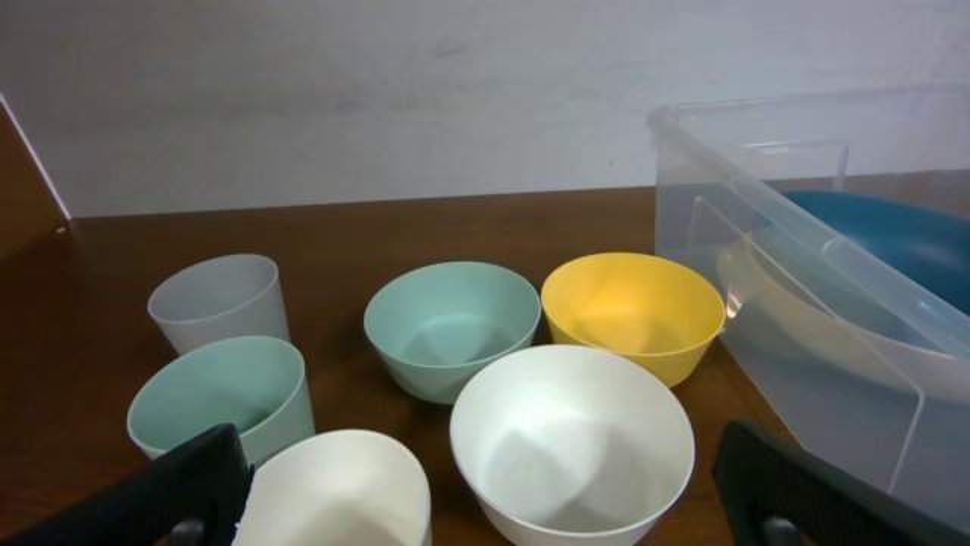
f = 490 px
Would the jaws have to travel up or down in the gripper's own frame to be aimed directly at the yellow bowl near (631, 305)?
down
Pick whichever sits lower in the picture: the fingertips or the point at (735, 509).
the point at (735, 509)
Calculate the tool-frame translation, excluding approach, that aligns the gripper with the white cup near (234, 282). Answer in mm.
176 left, 83 down
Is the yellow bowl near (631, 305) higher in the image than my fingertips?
yes
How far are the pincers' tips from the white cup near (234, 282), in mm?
302
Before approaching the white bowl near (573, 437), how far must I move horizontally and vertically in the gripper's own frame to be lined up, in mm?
50 right, 136 down
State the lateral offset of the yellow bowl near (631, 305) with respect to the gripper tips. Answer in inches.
4.5 right
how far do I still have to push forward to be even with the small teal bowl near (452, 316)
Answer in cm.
26.8
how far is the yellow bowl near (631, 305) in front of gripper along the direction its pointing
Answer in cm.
26.9
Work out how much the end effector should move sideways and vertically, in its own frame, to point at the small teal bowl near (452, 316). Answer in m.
0.028 left, 0.131 down
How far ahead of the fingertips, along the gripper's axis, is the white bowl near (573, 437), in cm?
14.2
